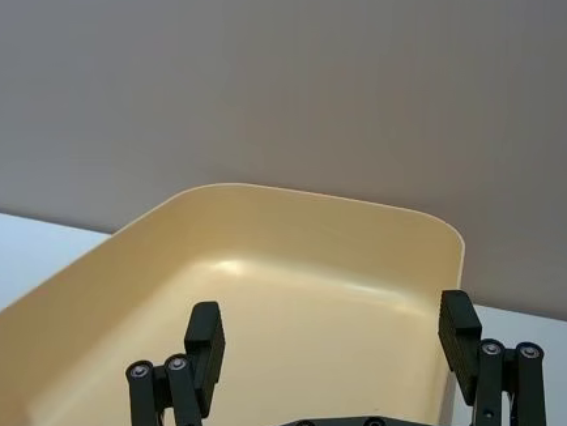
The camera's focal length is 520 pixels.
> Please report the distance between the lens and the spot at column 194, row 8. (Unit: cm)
41.2 centimeters or so.
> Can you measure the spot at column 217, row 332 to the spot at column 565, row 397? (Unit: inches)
About 11.4 inches apart.
